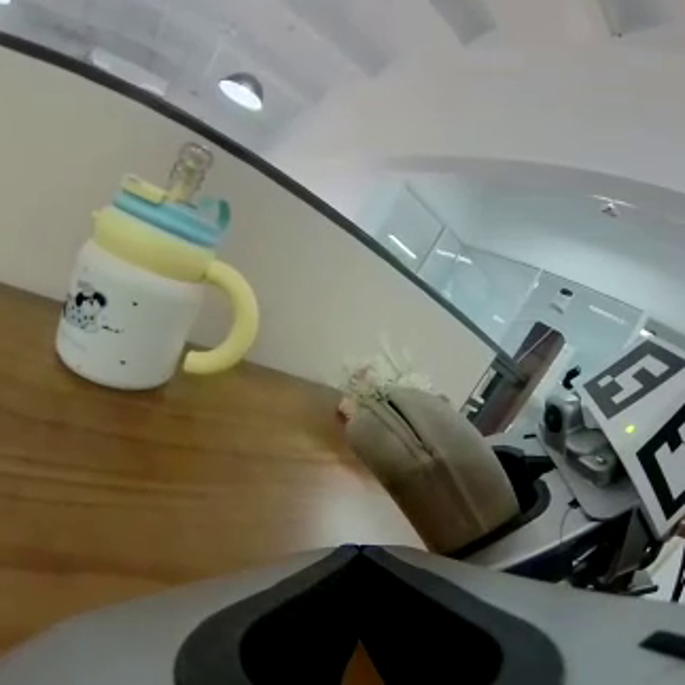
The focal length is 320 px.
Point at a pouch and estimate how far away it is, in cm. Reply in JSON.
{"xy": [431, 461], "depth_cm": 14.3}
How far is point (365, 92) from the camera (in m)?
2.931
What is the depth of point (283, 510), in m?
0.236
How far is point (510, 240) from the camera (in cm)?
337.1
